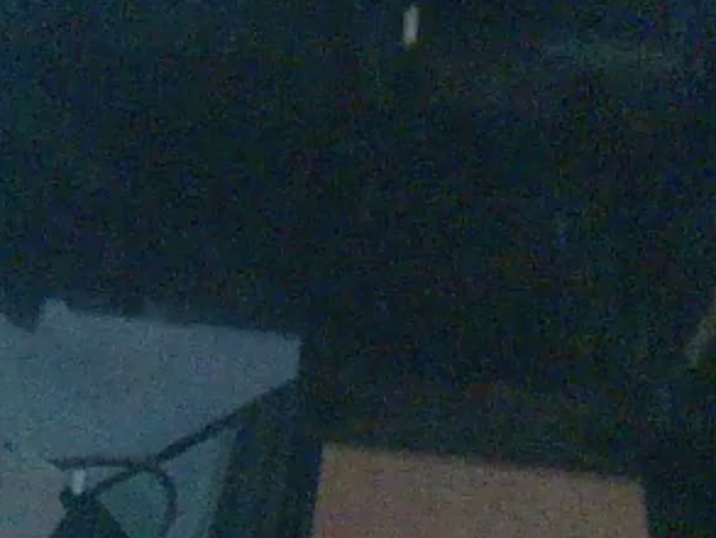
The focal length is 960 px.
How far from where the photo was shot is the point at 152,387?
2.59 inches

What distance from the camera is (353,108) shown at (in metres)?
0.057

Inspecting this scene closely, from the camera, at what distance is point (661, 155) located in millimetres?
58

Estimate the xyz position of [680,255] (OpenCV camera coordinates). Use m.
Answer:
(0.019, -0.001, 0.061)

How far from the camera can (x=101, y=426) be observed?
0.067 metres

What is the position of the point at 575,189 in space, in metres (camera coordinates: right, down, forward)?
(0.013, -0.005, 0.059)

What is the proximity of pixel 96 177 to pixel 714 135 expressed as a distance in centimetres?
3.6

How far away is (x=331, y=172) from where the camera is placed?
5.9 cm

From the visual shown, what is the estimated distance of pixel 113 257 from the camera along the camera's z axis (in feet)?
0.201

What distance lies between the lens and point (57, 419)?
2.63 inches

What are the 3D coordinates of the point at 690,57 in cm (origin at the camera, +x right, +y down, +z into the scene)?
(1.8, -1.1, 5.6)

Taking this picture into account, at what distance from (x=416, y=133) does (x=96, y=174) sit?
2.0 centimetres

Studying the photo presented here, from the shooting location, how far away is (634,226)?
0.060m

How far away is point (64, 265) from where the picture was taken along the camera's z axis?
0.061 m
